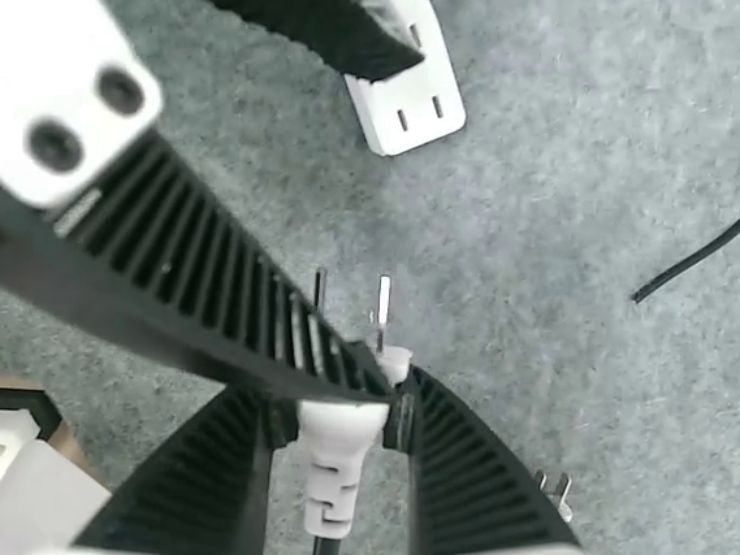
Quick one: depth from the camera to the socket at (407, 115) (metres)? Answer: 0.185 metres
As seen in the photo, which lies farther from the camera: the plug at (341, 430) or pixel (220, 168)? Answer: pixel (220, 168)
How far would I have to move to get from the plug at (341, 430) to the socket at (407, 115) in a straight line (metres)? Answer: 0.110 metres
